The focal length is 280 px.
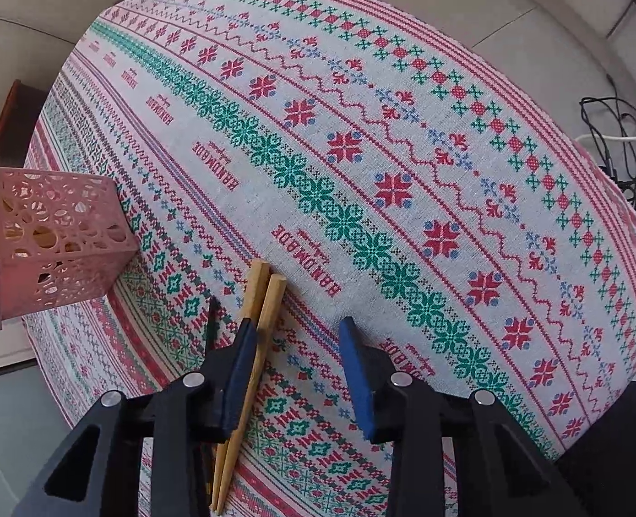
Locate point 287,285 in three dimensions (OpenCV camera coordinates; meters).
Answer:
(-0.014, 0.012, 0.129)

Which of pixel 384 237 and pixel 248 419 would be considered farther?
pixel 248 419

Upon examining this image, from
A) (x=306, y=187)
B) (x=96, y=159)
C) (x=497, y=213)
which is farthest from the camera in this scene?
(x=96, y=159)

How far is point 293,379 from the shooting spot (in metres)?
0.131

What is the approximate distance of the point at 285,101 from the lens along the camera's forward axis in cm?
12.3

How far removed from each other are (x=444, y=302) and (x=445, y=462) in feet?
0.304

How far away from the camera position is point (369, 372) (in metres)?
0.084

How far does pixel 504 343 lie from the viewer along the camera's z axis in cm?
10.2

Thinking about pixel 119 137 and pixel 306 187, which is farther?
pixel 119 137

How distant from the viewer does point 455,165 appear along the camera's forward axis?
10.4cm

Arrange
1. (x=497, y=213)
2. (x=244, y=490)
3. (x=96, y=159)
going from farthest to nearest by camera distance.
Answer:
(x=96, y=159) → (x=244, y=490) → (x=497, y=213)

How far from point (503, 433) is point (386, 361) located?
49mm

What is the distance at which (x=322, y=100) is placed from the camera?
11.8cm

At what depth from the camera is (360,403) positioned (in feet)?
0.259

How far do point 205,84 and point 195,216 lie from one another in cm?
8.3

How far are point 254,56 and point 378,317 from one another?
0.152 metres

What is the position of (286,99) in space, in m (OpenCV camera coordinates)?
(-0.014, -0.078, 0.123)

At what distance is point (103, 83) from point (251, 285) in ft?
0.836

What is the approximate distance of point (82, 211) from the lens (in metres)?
0.126

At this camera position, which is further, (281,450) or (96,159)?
(96,159)

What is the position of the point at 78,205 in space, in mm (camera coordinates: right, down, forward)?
(-146, -33, 124)

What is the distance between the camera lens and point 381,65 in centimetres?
10.8

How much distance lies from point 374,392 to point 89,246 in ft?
0.526
